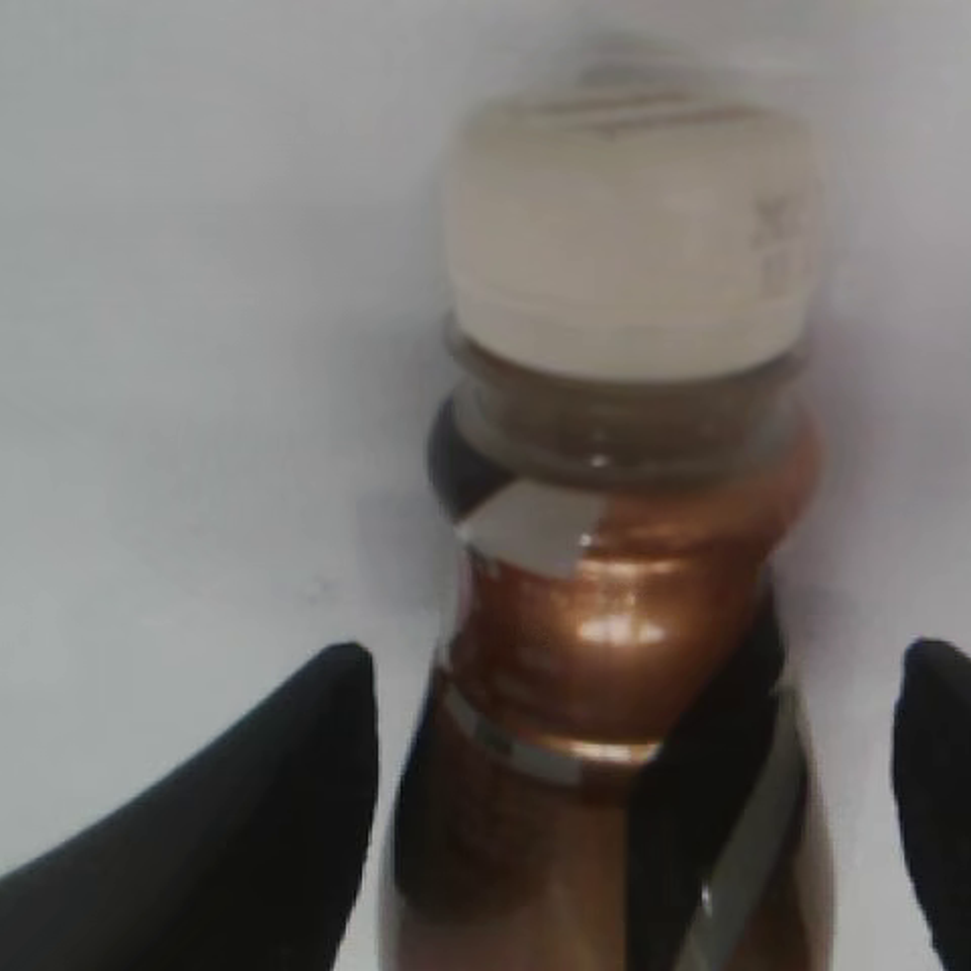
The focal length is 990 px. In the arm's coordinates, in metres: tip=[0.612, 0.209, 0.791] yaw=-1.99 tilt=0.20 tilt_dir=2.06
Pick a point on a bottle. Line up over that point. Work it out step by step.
Bottle: at (618, 607)
Going straight down, the gripper lands at: (636, 714)
Error right in the image ≈ 0.001 m
Error up in the image ≈ 0.035 m
Image right, in the arm's axes = (cos(yaw), sin(yaw)) = (cos(-1.99), sin(-1.99)) = (-0.407, -0.913)
Image up, in the arm's axes = (-sin(yaw), cos(yaw)) = (0.913, -0.407)
Move = error right × image right + error up × image up = 0.001 × (-0.407, -0.913) + 0.035 × (0.913, -0.407) = (0.032, -0.015) m
Target = tip + move = (0.612, 0.209) + (0.032, -0.015) = (0.644, 0.194) m
Length of the move = √(0.032² + (-0.015)²) = 0.035 m
Already lined up (within 0.02 m)? 0.035 ≥ 0.02, so no
